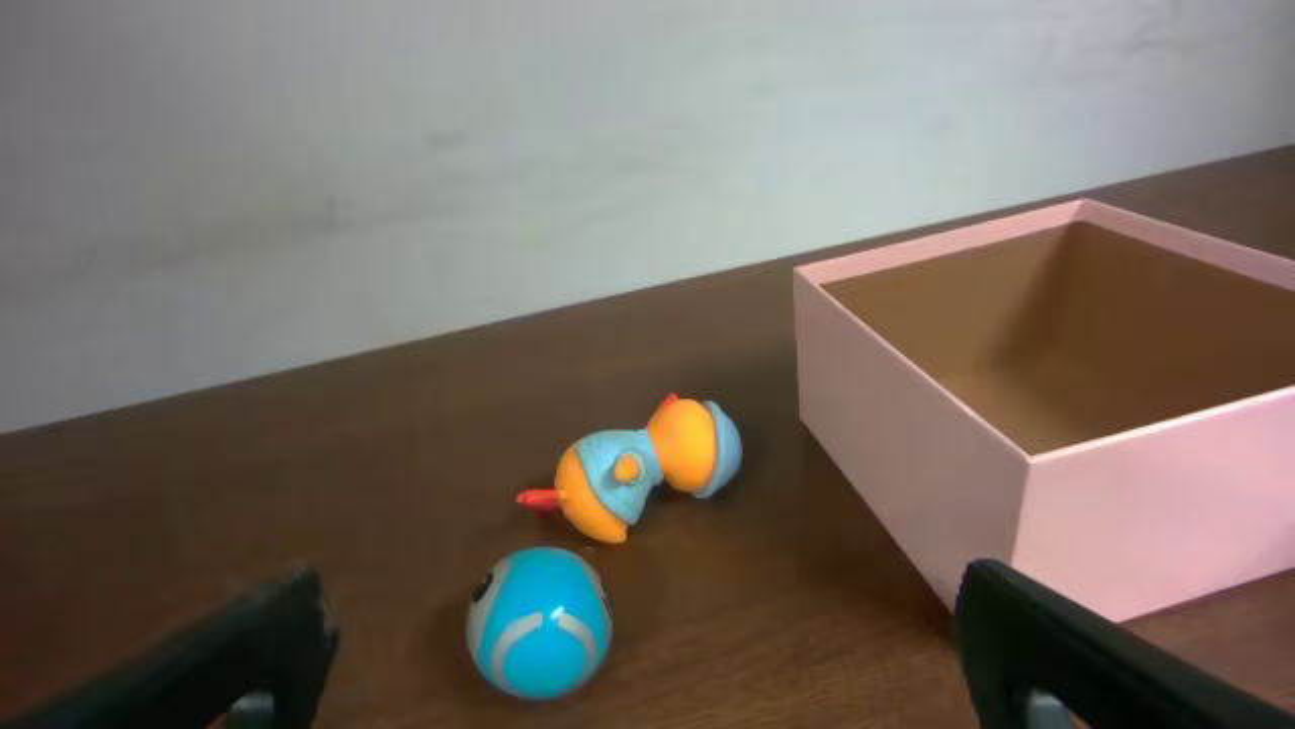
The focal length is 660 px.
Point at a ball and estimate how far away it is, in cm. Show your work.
Location: (539, 620)
Edges: (466, 623), (612, 623)
Apparent size = 612 - 466 = 146 px
Physical size: about 5.8 cm
Distance = focal length * physical size / apparent size = 660 * 5.8 / 146 = 26.2 cm
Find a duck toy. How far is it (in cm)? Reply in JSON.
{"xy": [642, 466], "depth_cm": 32.9}
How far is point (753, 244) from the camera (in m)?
0.639
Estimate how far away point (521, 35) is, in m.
0.518
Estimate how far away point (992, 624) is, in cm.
8.6
